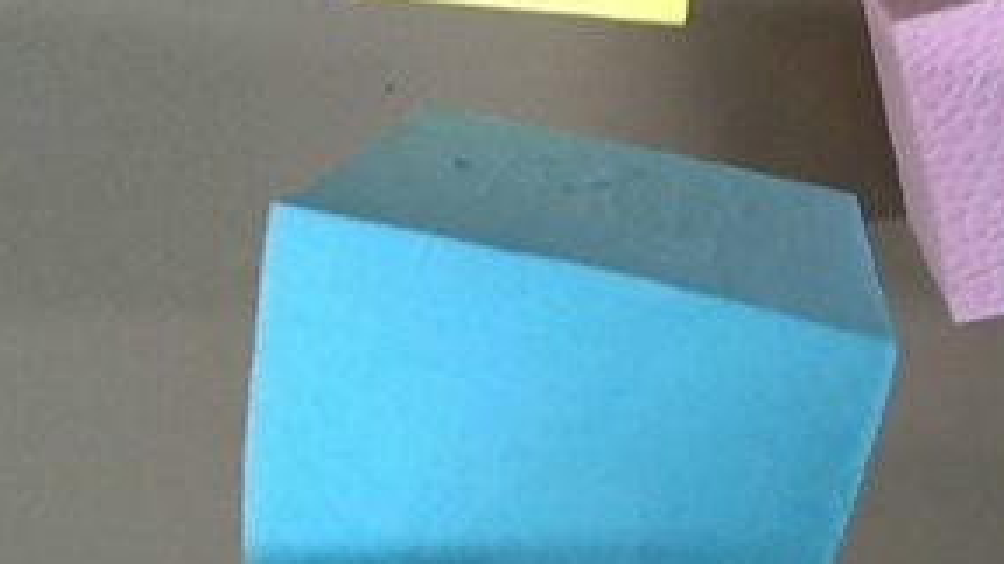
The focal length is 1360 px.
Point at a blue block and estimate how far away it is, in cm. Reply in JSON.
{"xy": [571, 383], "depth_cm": 12.4}
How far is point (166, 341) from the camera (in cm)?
33.0
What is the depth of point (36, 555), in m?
0.350
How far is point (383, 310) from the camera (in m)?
0.124
